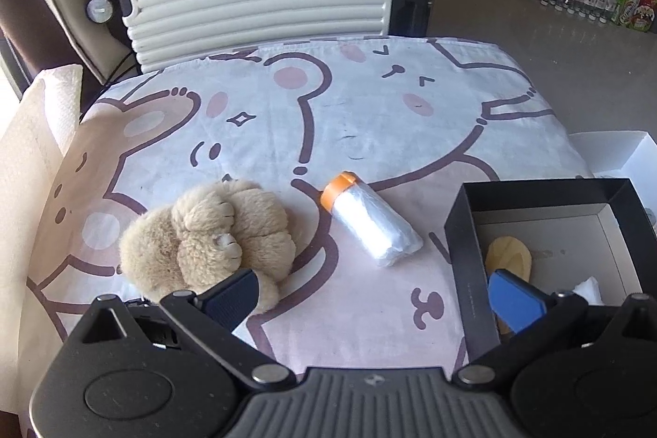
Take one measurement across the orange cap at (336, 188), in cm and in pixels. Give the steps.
Physical span ≈ 4.0 cm
Endpoints: (322, 205), (352, 172)
Span in the image = sqrt((352 - 322)^2 + (205 - 172)^2) = 45 px
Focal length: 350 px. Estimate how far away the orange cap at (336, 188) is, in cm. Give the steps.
Depth = focal length * physical span / span in the image = 350 * 4.0 / 45 = 31.1 cm
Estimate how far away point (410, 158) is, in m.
0.377
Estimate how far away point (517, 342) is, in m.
0.070
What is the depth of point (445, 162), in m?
0.377
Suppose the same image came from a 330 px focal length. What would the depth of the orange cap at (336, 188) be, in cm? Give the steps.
Depth = focal length * physical span / span in the image = 330 * 4.0 / 45 = 29.3 cm
